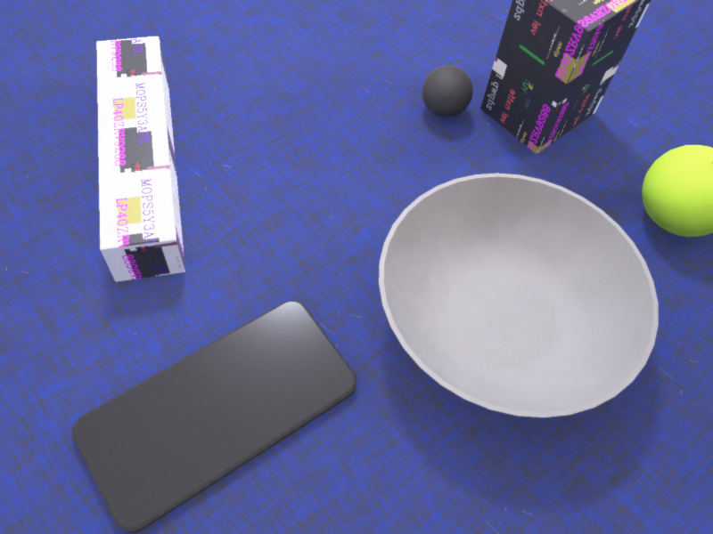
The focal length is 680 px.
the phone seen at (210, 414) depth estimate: 402mm
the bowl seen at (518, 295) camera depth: 462mm
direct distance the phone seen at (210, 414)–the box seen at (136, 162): 176mm
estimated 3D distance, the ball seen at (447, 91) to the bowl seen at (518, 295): 168mm
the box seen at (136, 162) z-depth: 456mm
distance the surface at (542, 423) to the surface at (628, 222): 178mm
